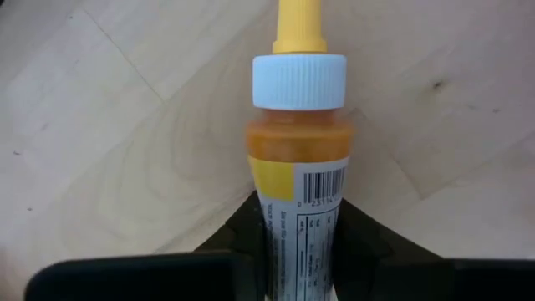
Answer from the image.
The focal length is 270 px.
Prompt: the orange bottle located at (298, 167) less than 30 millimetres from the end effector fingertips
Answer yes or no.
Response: no

